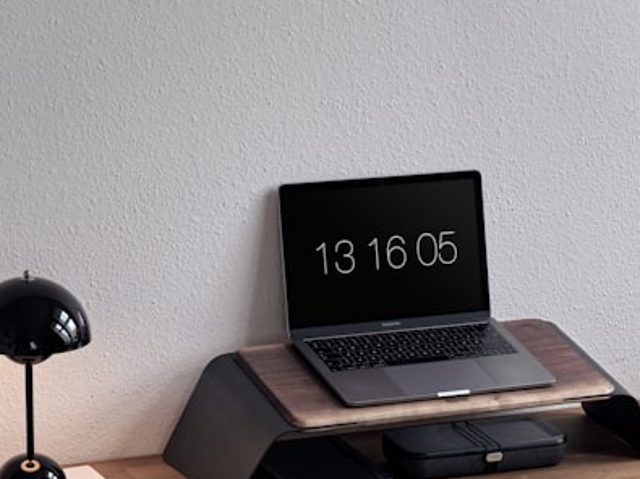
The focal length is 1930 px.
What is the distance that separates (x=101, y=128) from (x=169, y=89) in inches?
4.2

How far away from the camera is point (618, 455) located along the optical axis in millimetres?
2681

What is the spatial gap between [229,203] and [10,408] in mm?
408

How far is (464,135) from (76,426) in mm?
687

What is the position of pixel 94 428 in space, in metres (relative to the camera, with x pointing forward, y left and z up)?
(2.69, 0.31, -0.26)

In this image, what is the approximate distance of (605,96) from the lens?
284 cm

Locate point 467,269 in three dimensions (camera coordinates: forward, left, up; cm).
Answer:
(278, -21, -4)

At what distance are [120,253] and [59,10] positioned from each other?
0.33 m

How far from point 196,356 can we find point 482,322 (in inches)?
16.2

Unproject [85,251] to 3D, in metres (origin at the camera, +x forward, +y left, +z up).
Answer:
(2.64, 0.31, -0.02)

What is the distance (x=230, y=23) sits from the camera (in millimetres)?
2656

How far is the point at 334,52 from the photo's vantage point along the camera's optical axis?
2.70 metres

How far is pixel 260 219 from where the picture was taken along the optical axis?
2.72 m

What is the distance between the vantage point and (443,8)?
2.74 m

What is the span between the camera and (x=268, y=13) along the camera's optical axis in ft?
8.75

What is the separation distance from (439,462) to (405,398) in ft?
0.36

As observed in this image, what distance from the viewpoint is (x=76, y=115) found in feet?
8.54

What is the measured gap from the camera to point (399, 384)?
2.57 m
